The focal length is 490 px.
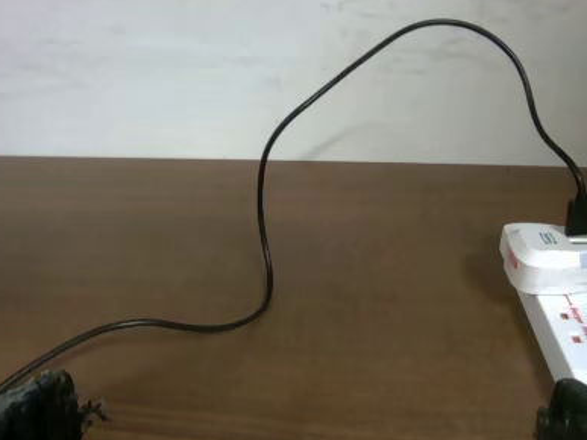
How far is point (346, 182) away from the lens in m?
0.574

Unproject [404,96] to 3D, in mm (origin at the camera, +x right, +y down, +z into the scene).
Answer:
(131, -146, 576)

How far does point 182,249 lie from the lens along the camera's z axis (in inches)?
18.09

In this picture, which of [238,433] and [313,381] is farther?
[313,381]

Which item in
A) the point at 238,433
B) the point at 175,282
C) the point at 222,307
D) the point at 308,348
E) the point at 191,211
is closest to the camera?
the point at 238,433

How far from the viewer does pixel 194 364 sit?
33.3cm

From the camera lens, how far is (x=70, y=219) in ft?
1.690

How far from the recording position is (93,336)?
0.361 metres

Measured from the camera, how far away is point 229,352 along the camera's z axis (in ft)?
1.121

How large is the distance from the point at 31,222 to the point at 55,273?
4.34 inches

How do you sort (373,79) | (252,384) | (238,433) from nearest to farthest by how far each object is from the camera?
1. (238,433)
2. (252,384)
3. (373,79)

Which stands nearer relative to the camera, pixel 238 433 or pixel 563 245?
pixel 238 433

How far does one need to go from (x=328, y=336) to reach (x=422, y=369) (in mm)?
69

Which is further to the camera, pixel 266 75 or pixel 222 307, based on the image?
pixel 266 75

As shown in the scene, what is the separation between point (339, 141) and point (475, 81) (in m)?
0.175

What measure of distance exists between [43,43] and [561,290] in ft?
1.980

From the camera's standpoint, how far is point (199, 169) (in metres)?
0.615

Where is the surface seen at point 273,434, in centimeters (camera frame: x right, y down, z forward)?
(-1.1, 12.3, 28.3)

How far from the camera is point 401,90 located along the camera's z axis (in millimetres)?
573

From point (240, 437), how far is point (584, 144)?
53.2 centimetres

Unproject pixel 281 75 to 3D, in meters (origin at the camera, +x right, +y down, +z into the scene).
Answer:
(-0.014, -0.170, 0.579)

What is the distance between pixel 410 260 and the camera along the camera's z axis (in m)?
0.433

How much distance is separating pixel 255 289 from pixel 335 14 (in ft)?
1.057
